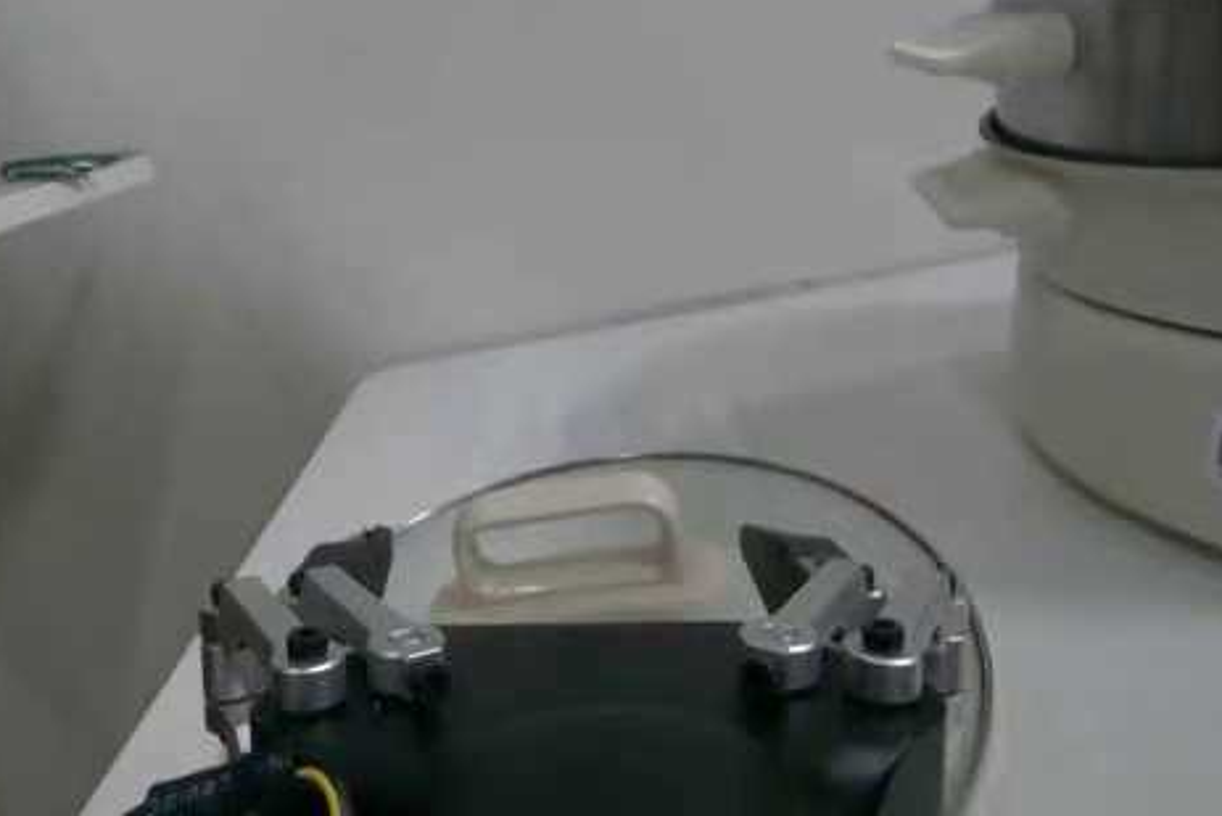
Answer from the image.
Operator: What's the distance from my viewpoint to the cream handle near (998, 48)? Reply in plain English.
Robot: 314 mm, roughly.
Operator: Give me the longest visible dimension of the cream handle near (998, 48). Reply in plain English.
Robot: About 67 mm.
